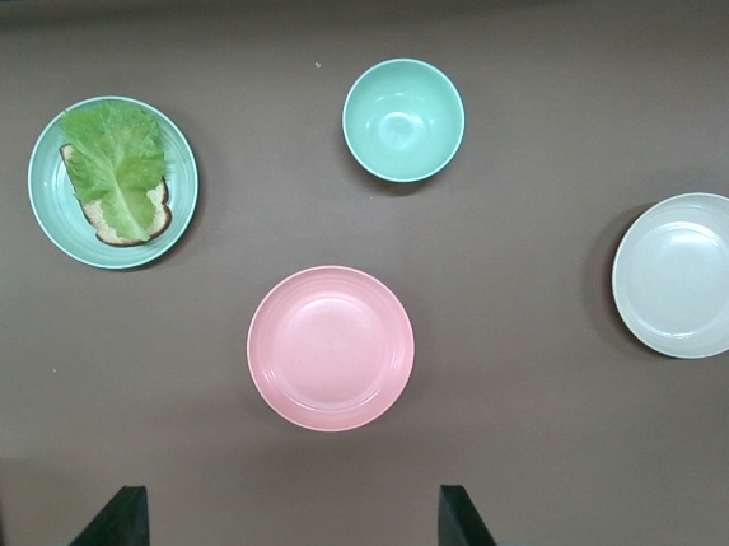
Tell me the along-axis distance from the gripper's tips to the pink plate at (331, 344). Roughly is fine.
About 17 in along the axis.
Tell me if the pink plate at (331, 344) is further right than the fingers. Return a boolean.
True
